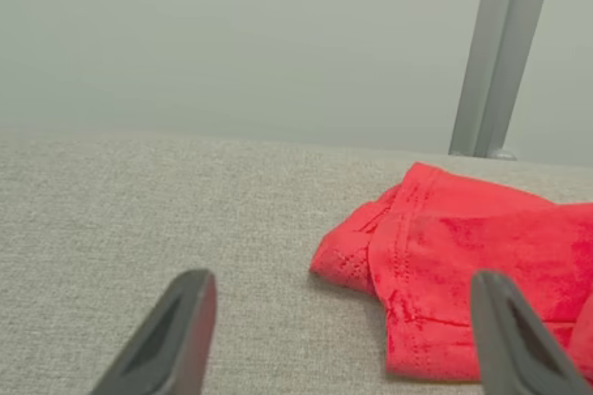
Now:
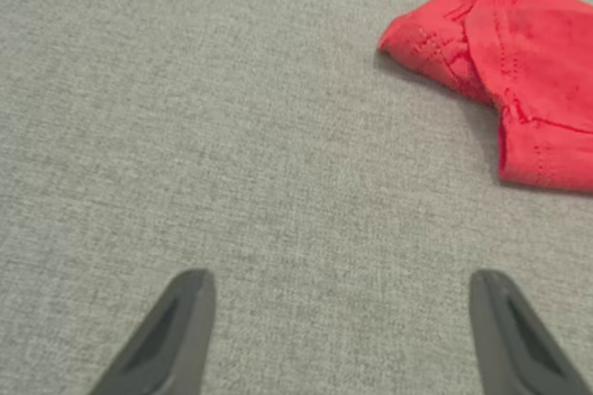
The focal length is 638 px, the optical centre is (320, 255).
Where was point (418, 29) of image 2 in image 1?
[337, 253]
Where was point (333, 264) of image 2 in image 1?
out of view
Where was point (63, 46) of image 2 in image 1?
[39, 330]
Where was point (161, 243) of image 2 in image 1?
out of view
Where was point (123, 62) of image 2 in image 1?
[91, 335]
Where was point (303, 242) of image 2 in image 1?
out of view
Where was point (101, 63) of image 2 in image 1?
[72, 340]
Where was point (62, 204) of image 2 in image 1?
out of view
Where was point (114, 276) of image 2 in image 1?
out of view
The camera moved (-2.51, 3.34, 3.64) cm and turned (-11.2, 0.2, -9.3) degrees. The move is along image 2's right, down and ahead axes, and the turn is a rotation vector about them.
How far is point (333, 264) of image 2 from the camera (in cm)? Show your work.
Same point in image 1: out of view, so can't triangulate
Depth ≈ 17.8 cm
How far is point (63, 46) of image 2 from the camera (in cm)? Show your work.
Same point in image 1: (39, 330)
Lens distortion: small
Corrected for the turn = (39, 330) rotated by (11.2, -0.2, 9.3) degrees = (37, 159)
Disparity in y = 159 − 46 = 113 px
Pixels from centre = 159 − 255 = -96 px
Depth = (focal length × move down − pixels from centre × move ahead) ÷ disparity = (638 × 3.34 − (-96) × 3.64) ÷ 113 = (2130.92 − (-349.44)) ÷ 113 = 2480.36 ÷ 113 = 22.0 cm
